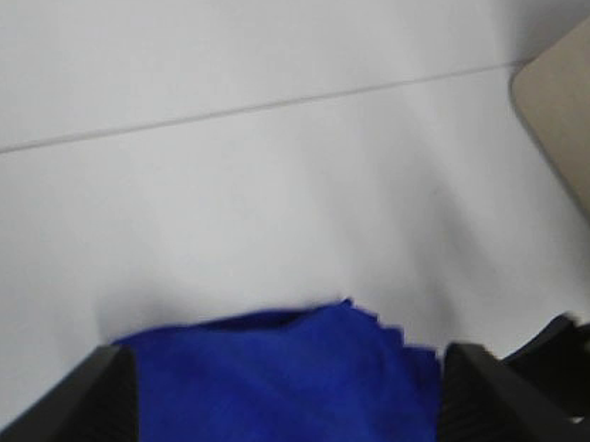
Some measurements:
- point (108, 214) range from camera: 37.5 cm
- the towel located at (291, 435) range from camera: 34.5 cm
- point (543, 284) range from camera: 51.4 cm
